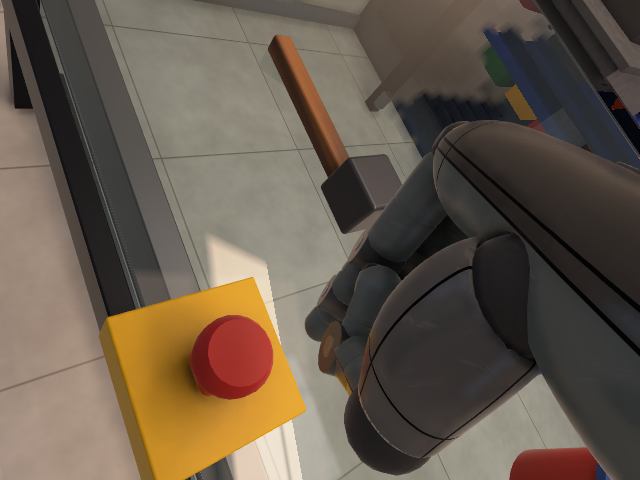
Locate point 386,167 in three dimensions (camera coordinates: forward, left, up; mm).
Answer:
(454, -73, 79)

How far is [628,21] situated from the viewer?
5.195 feet

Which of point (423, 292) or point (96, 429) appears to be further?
point (96, 429)

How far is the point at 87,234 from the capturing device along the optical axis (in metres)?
0.32

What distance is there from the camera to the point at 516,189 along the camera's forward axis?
9.0 cm

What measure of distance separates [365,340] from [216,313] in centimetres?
18.3

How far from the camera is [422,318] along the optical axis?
90 mm

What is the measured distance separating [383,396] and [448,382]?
19 mm

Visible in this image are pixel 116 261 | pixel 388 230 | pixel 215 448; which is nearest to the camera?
pixel 388 230

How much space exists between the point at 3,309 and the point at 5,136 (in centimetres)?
48.2

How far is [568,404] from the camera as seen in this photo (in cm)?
6.7

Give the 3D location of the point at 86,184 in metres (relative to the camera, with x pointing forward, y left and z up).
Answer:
(0.339, 0.191, 0.045)

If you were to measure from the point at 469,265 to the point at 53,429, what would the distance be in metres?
1.10

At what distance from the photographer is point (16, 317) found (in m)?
0.96

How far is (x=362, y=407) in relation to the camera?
4.33 inches

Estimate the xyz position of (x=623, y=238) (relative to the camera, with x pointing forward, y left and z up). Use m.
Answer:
(0.065, -0.048, 0.000)

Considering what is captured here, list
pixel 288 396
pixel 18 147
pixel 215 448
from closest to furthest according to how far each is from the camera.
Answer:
1. pixel 215 448
2. pixel 288 396
3. pixel 18 147

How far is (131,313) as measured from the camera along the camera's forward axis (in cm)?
27.3

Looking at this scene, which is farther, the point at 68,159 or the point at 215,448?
the point at 68,159

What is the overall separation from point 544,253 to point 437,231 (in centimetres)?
9.7

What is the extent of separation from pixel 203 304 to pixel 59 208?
1.02 m

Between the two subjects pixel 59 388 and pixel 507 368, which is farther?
pixel 59 388

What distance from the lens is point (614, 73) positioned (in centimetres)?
146.1
